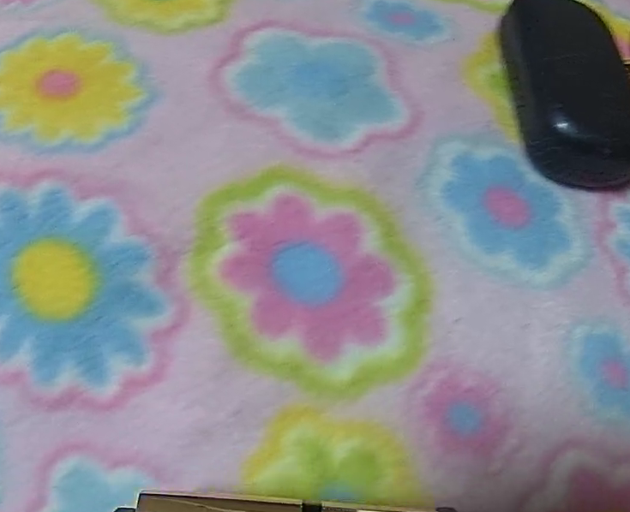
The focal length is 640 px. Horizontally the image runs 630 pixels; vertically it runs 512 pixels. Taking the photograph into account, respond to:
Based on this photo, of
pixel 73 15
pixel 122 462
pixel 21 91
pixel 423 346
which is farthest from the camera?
pixel 73 15

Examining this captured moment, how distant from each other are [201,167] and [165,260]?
0.035 metres

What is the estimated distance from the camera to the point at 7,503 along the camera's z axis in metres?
0.167

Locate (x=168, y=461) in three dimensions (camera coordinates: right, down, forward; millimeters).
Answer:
(-42, 57, 171)

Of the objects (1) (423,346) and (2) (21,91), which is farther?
(2) (21,91)

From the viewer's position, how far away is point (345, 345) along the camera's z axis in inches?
7.41

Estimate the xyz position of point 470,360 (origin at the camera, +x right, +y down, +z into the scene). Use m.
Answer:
(0.048, 0.031, 0.190)

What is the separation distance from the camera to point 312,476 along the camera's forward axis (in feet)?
0.565

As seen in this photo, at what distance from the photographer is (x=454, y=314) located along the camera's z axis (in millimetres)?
196

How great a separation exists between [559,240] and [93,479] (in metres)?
0.170

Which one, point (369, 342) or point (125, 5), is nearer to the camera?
point (369, 342)

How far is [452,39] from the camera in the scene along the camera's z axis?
250mm

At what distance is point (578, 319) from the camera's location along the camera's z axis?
19.9 cm

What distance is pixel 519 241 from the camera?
210mm

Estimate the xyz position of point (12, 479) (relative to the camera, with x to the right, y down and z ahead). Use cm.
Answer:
(-9.2, 6.5, 16.9)

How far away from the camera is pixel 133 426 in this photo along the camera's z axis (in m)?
0.173

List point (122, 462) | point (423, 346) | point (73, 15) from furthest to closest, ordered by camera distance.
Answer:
point (73, 15) → point (423, 346) → point (122, 462)

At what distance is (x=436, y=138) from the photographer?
22.5cm

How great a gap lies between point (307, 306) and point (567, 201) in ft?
0.342

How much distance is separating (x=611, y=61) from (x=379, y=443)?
17.0 cm

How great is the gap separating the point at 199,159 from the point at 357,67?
0.236 ft

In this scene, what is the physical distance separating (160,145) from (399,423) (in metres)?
0.118

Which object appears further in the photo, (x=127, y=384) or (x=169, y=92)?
(x=169, y=92)
